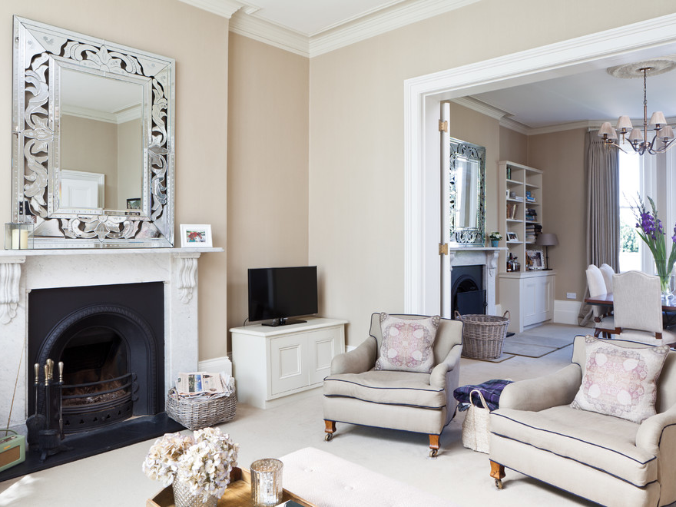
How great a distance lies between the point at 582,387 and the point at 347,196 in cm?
257

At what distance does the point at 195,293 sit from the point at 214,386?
710 millimetres

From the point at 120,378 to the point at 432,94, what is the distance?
10.5 feet

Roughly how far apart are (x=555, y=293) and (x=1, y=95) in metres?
7.57

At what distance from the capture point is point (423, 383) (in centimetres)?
319

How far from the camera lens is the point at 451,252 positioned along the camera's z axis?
6.02m

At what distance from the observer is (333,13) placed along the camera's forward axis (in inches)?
166

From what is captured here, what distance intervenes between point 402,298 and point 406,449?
1.34m

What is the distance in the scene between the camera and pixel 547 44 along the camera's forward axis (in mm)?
3368

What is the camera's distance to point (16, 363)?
304 cm

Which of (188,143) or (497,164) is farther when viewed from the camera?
(497,164)

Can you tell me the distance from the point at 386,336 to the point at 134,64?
104 inches

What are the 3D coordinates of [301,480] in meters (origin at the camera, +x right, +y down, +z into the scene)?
(-0.14, 0.89, 1.99)

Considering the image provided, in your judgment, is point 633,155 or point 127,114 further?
point 633,155

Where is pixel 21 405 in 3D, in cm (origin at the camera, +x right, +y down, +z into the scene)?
(-193, 93, 306)

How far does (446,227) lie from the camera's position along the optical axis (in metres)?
4.29

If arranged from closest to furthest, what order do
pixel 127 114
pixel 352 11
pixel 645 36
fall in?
pixel 645 36
pixel 127 114
pixel 352 11

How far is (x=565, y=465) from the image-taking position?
2.36 metres

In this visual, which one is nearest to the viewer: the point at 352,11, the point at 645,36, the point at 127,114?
the point at 645,36

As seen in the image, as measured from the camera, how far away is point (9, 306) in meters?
2.99

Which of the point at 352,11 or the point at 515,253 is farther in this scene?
the point at 515,253

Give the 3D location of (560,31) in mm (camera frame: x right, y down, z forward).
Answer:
(1457, -1452, 3328)

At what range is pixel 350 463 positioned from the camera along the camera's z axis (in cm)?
214
